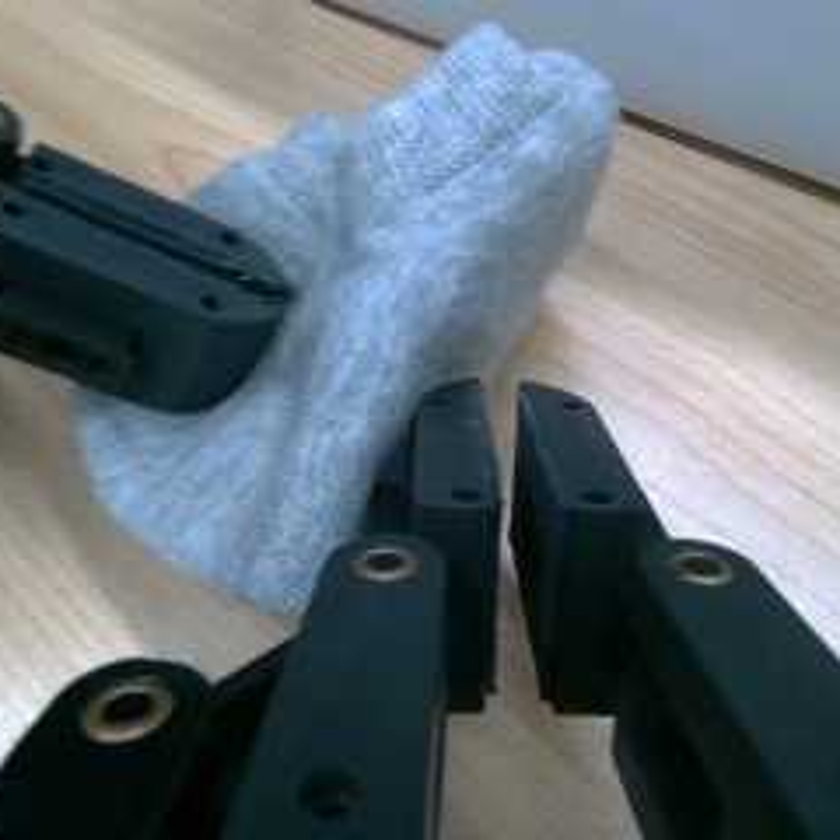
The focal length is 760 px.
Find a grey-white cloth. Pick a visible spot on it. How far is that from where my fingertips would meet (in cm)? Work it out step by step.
Where the fingertips would meet: at (496, 463), depth ≈ 11.2 cm
Grey-white cloth: at (414, 211), depth ≈ 8.8 cm
Forward = object depth − fingertip depth = 8.8 − 11.2 = -2.4 cm
Right of the fingertips ≈ -1.1 cm
Down from the fingertips ≈ -3.1 cm
Distance = √(forward² + right² + down²) = √((-2.4)² + (-1.1)² + (-3.1)²) = 4.1 cm
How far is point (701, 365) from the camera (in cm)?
13.5
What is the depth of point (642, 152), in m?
0.17
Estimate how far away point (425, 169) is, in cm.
8.8
